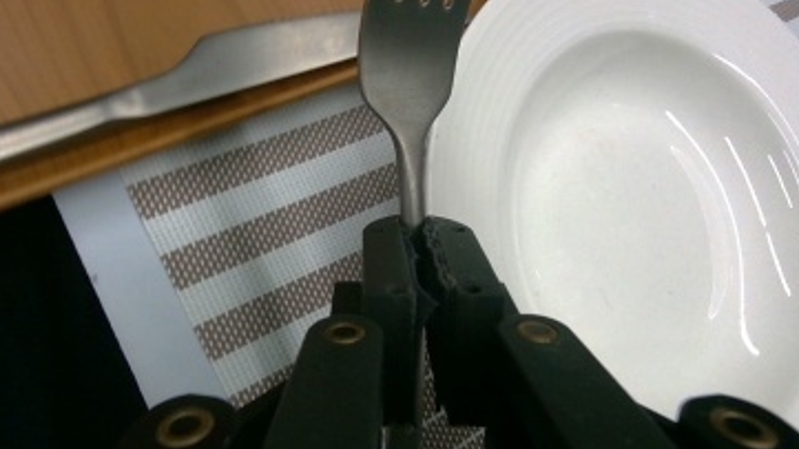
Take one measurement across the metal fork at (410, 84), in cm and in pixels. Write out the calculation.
Real span ≈ 2.0 cm
Opposite edges: (360, 71), (448, 94)
Span in the image = √((448 - 360)² + (94 - 71)²) = 91 px
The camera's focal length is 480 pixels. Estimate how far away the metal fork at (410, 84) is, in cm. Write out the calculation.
Distance = focal length × real span / span in the image = 480 × 2.0 / 91 = 10.5 cm
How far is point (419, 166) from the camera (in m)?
0.104
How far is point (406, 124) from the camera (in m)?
0.099
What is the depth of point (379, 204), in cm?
16.3
